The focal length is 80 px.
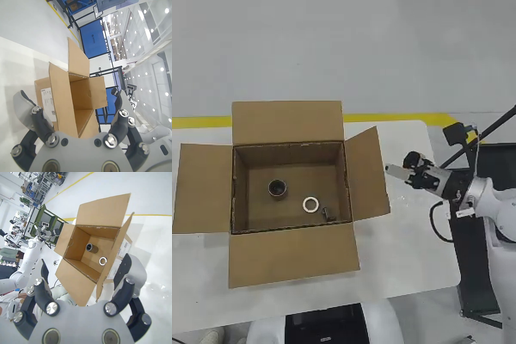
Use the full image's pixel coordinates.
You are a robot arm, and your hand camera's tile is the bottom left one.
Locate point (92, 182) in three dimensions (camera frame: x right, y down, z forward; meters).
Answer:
(0.162, -1.940, 1.827)

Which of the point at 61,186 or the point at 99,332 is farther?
the point at 61,186

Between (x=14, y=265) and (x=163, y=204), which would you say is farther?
(x=14, y=265)

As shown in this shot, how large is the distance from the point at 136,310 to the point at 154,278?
1.098ft

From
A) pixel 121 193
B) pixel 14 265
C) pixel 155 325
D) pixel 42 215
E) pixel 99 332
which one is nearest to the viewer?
pixel 99 332

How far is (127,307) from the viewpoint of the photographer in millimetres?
356

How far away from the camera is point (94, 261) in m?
0.532

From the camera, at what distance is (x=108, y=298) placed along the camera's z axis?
0.422 meters

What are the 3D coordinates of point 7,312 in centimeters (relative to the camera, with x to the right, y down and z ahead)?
(-74.6, 51.7, 66.1)

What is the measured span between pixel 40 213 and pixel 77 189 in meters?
1.601

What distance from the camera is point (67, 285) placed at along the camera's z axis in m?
0.404

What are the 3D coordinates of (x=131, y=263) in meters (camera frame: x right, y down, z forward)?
(0.049, 0.006, 0.083)

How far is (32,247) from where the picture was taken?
1.873 ft

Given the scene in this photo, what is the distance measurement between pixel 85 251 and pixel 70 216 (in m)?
1.951

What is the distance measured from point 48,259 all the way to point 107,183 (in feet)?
8.446

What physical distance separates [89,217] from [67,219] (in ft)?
6.905

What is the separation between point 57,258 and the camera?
86.08 inches

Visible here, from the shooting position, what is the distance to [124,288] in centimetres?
7.0

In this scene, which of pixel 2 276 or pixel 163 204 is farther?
pixel 2 276

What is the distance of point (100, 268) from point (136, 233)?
0.279m

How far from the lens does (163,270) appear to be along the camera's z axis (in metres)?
0.291

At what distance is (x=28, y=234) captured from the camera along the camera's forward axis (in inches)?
69.76

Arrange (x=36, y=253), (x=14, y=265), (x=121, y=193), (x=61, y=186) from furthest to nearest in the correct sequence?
1. (x=14, y=265)
2. (x=61, y=186)
3. (x=121, y=193)
4. (x=36, y=253)
